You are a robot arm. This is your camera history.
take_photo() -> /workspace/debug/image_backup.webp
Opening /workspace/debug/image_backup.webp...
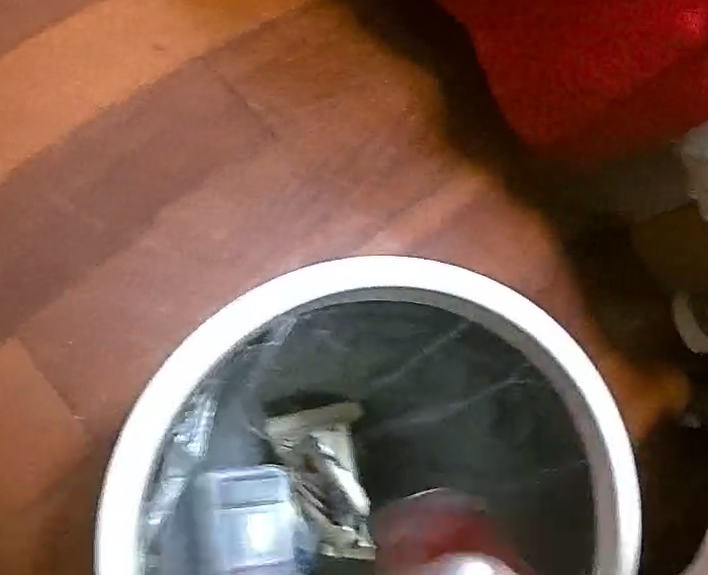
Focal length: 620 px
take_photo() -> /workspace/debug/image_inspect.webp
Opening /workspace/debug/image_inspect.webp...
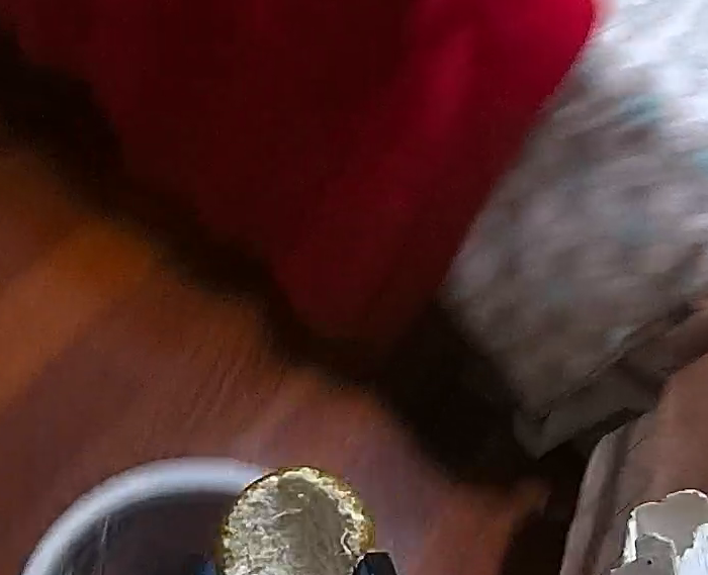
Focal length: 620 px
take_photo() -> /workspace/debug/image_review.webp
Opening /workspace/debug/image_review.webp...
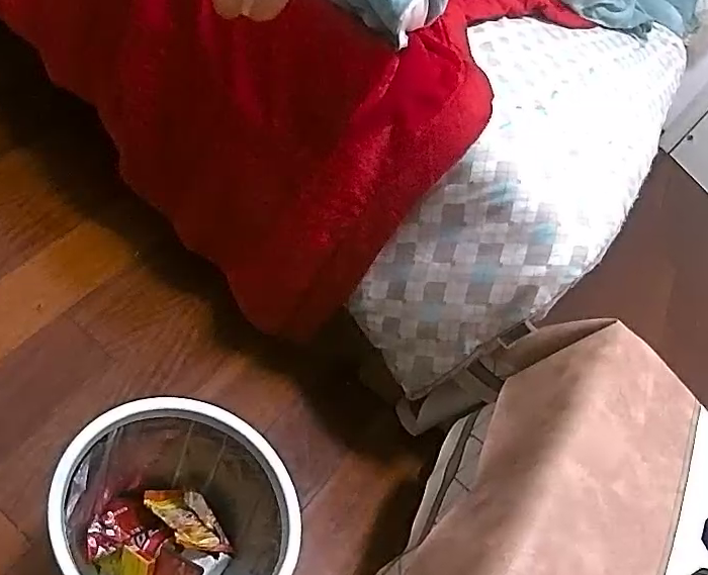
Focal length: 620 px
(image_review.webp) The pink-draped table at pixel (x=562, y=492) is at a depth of 521 millimeters.
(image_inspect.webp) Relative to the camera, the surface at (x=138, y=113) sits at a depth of 706 millimeters.
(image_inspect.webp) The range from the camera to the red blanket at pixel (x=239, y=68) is 590 millimeters.
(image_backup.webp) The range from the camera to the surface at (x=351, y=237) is 553 millimeters.
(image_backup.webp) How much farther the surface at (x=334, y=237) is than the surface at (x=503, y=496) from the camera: 204 millimeters.
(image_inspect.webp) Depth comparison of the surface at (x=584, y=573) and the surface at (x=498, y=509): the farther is the surface at (x=498, y=509).
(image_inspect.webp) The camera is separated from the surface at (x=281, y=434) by 701 millimeters.
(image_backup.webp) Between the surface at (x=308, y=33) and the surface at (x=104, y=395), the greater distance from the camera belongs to the surface at (x=308, y=33).
